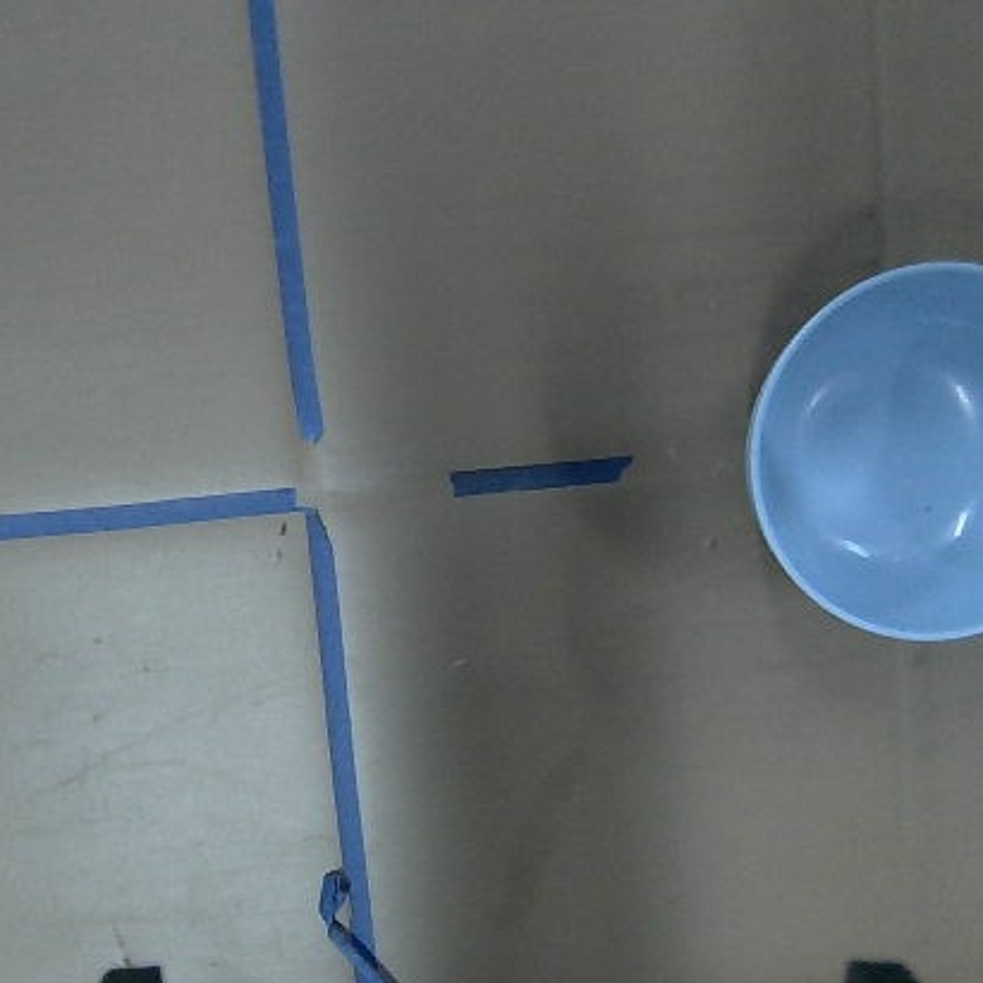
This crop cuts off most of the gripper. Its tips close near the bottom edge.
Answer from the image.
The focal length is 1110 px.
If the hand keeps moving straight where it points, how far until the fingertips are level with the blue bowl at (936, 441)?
292 millimeters

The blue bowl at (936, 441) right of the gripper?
Yes

